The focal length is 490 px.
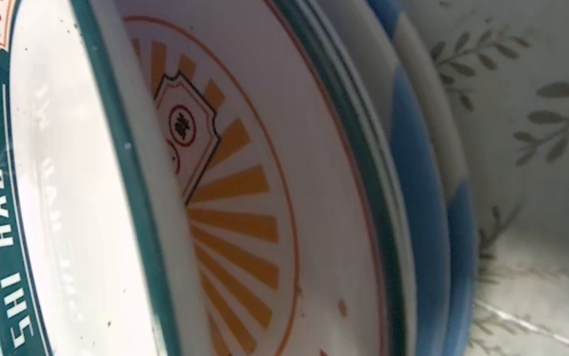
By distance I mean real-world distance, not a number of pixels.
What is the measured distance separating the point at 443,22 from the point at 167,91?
0.080 metres

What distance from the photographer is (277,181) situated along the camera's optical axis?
131 mm

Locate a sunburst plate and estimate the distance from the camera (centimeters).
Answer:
(249, 152), 13.6 centimeters

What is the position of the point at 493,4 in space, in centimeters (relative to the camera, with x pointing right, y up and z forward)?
(4.7, 3.8, 11.6)

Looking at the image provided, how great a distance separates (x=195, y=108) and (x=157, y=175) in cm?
8.2

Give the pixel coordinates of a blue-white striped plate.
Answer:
(430,103)

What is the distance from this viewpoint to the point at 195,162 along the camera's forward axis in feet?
0.498

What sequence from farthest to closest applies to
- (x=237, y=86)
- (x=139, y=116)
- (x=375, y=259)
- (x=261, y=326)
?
(x=261, y=326), (x=237, y=86), (x=375, y=259), (x=139, y=116)

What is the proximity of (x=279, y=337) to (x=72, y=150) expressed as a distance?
3.54 inches

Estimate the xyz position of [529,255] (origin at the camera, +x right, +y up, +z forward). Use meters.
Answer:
(0.056, -0.016, 0.128)

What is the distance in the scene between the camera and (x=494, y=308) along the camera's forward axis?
0.136m

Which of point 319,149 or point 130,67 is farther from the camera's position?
point 319,149

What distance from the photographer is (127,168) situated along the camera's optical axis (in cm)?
6.4

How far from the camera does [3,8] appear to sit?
0.150 metres

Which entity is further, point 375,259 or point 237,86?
point 237,86

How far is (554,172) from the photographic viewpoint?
0.120 metres

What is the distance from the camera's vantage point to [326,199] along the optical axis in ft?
0.378

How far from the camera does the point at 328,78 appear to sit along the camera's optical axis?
0.100m

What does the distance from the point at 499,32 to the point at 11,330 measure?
20.8 cm
